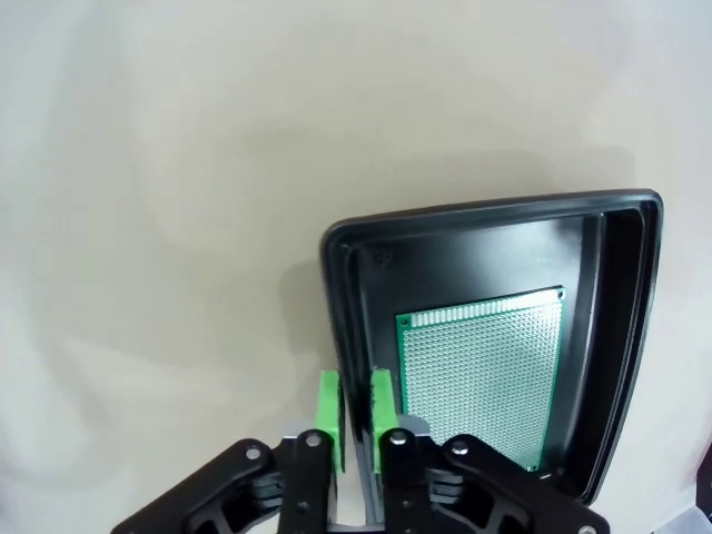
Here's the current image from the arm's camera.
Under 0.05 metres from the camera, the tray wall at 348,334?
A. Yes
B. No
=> B
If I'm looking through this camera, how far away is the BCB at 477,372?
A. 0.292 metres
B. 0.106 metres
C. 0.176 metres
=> C
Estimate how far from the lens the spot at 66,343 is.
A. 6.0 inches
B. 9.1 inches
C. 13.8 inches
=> A
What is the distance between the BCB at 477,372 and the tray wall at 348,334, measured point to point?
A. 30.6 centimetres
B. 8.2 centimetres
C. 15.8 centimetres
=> B
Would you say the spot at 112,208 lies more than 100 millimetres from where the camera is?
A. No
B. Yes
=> B
